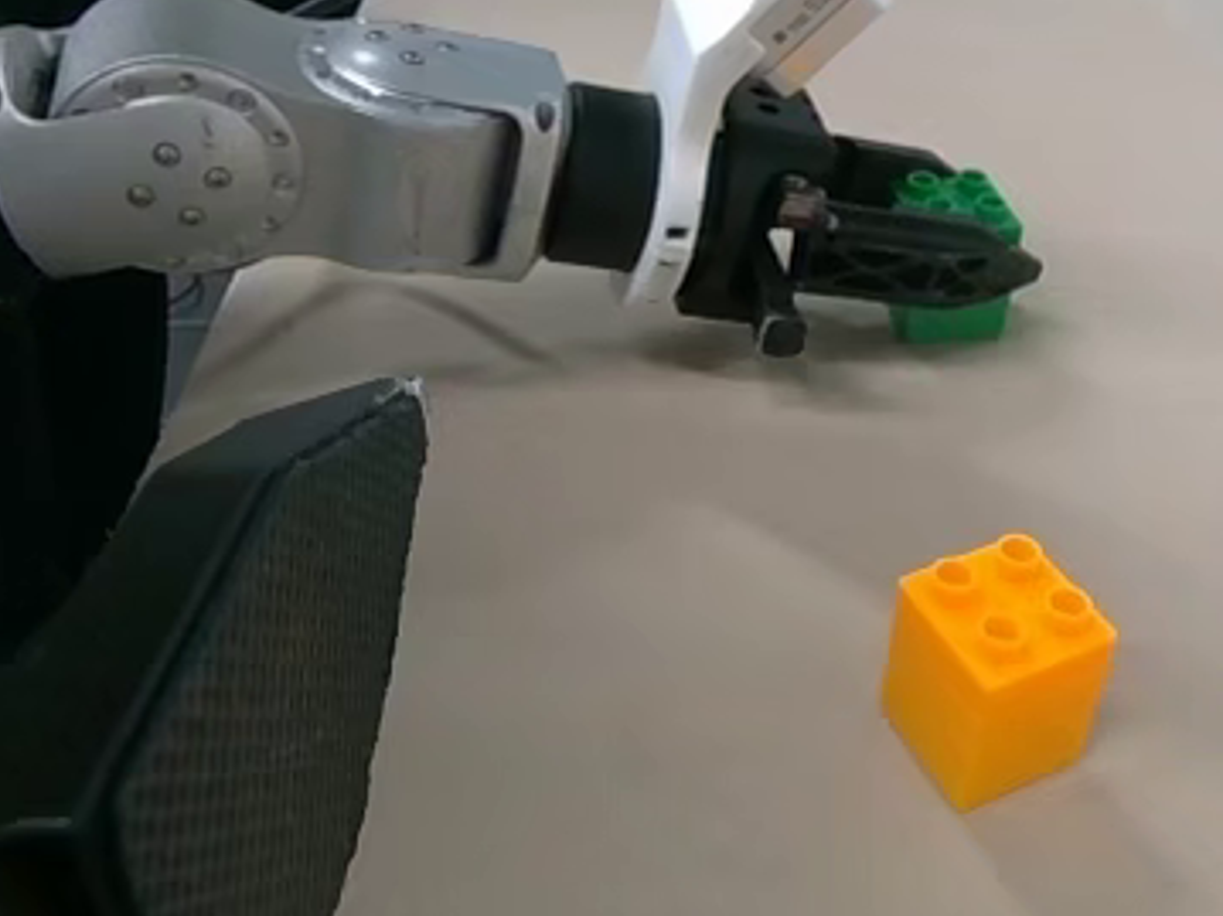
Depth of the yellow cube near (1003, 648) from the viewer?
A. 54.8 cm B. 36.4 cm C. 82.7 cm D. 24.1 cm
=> D
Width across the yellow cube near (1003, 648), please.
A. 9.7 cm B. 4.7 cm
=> B
